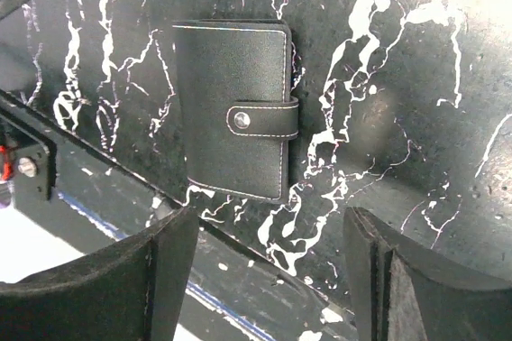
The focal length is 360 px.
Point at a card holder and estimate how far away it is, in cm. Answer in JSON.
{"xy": [239, 108], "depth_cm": 20.1}
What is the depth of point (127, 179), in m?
0.297
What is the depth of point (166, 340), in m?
0.108
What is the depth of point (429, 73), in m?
0.178
